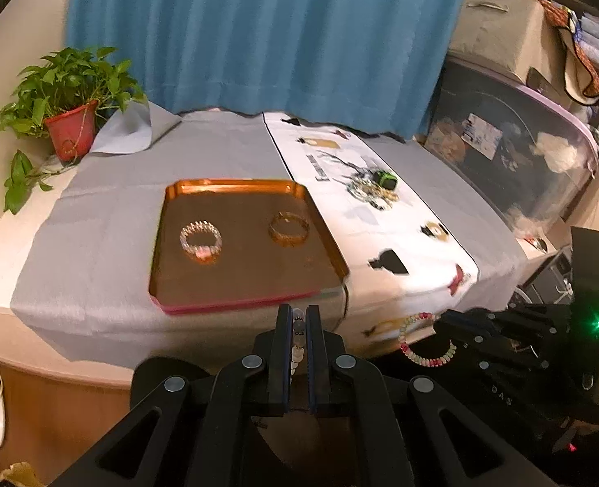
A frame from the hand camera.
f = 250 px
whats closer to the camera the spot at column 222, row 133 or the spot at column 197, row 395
Of the spot at column 222, row 133 and the spot at column 197, row 395, the lower depth value goes to the spot at column 197, row 395.
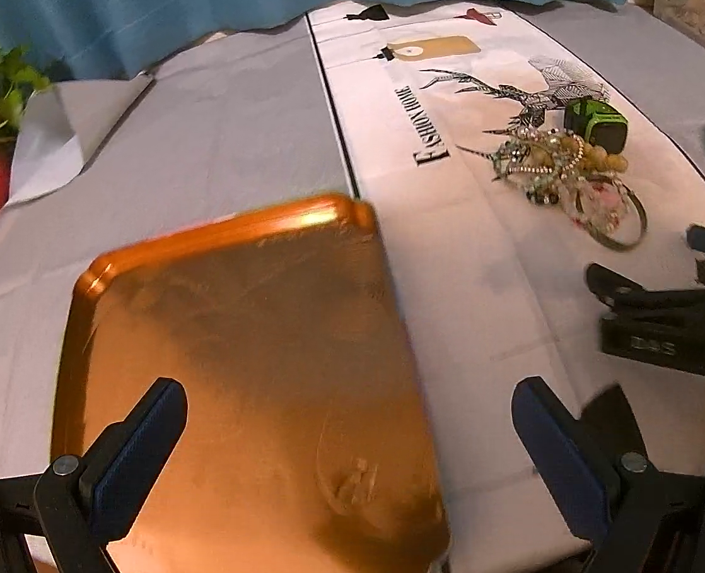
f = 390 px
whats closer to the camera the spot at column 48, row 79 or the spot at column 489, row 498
Of the spot at column 48, row 79 and the spot at column 489, row 498, the lower depth value goes to the spot at column 489, row 498.
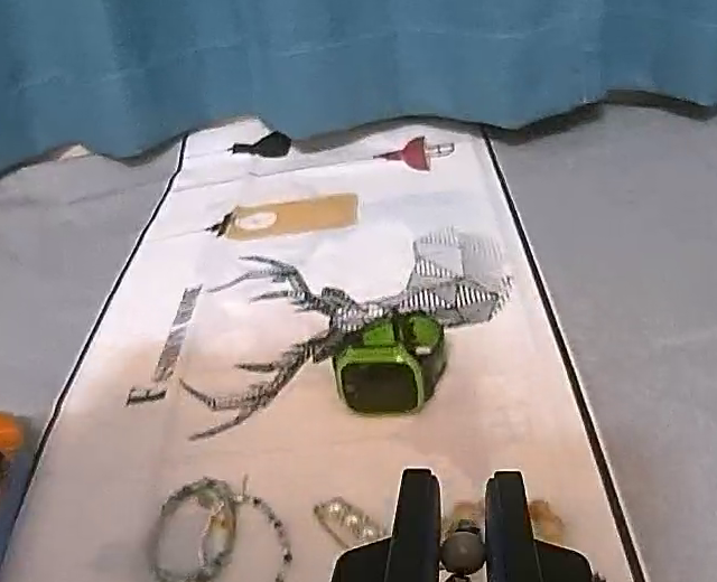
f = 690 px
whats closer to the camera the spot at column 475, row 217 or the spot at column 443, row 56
Of the spot at column 475, row 217 and the spot at column 443, row 56, the lower depth value goes to the spot at column 475, row 217.
